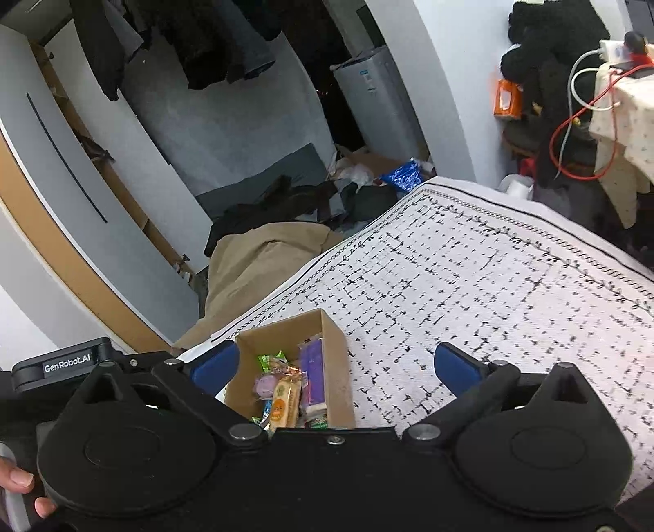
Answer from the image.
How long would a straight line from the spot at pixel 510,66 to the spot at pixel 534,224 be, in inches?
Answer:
25.5
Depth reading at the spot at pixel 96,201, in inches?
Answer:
40.9
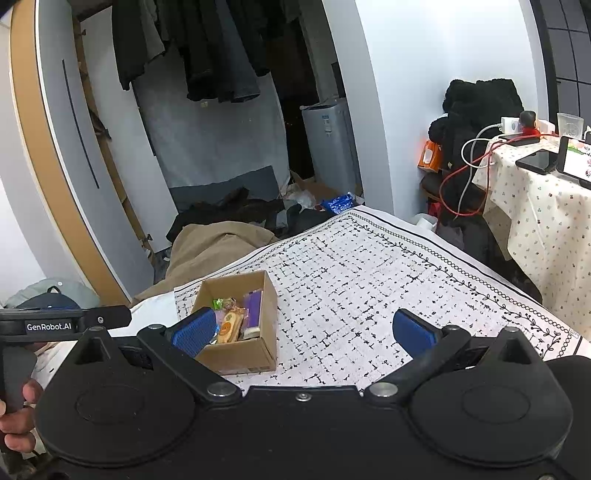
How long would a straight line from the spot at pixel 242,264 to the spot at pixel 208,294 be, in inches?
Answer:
9.0
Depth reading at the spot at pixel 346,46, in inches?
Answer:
38.3
